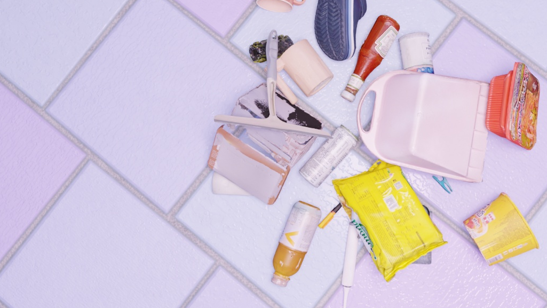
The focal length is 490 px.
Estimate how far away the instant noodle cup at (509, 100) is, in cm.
105.6
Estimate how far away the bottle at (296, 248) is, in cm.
108.9
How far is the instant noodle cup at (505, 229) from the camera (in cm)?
104.6
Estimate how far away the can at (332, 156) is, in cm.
110.3
